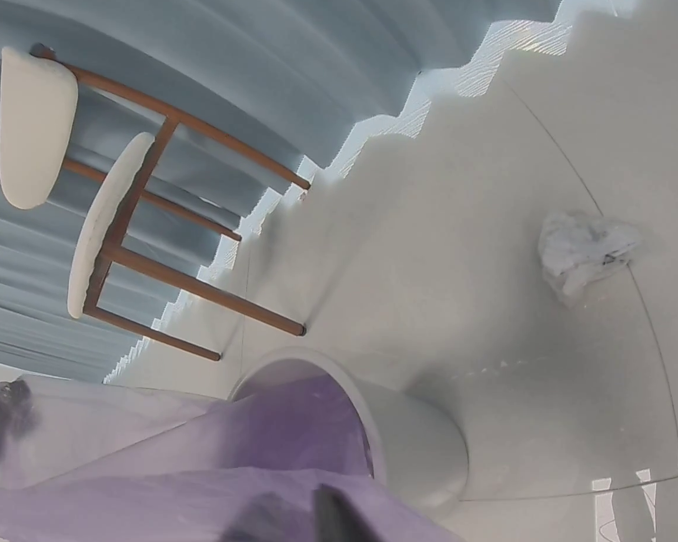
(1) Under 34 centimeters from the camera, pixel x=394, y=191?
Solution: no
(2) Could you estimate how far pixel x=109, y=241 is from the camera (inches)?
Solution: 15.5
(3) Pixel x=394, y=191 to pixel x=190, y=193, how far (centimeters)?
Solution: 62.1
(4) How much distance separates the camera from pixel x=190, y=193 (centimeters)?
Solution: 87.4
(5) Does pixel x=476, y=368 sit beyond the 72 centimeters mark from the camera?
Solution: no
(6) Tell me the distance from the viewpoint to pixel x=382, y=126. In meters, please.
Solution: 0.715
